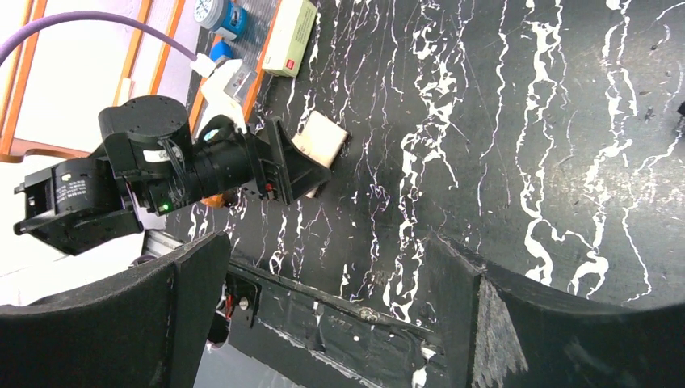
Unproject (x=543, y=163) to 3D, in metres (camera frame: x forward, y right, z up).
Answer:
(0.327, 0.188, 0.032)

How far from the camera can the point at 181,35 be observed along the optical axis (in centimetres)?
77.0

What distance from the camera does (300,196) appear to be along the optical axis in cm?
42.3

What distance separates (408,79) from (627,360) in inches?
16.43

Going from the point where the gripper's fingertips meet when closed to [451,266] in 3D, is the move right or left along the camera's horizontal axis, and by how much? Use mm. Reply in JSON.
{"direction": "right", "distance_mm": 43}

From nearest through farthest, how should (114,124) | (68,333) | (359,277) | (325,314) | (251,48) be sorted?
1. (68,333)
2. (114,124)
3. (359,277)
4. (325,314)
5. (251,48)

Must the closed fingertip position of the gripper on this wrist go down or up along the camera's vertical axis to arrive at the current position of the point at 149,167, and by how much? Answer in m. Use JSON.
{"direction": "up", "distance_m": 0.044}

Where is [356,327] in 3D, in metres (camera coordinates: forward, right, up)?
(0.434, 0.017, -0.161)

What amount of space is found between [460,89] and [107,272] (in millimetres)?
779

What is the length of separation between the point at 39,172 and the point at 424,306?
389mm

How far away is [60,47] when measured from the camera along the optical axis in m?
0.62

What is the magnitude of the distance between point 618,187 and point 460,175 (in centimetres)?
13.6

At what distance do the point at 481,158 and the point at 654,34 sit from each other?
0.544ft

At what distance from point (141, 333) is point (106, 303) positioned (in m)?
0.01

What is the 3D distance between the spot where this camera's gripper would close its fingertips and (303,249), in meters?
0.36

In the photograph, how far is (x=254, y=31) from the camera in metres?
0.64

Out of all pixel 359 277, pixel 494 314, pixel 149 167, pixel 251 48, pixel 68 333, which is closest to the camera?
pixel 68 333

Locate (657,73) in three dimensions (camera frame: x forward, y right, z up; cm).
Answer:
(28.3, 25.7, 10.2)

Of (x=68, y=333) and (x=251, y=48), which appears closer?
(x=68, y=333)

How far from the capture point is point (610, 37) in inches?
12.06

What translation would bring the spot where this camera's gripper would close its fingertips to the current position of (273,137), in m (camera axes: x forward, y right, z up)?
(0.219, -0.065, 0.081)

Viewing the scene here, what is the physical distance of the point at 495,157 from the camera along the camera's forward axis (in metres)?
0.35

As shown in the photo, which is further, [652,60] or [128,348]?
[652,60]

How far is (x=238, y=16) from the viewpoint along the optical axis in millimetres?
637

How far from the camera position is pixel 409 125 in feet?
1.37

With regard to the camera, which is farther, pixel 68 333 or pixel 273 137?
pixel 273 137

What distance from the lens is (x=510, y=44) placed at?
358 mm
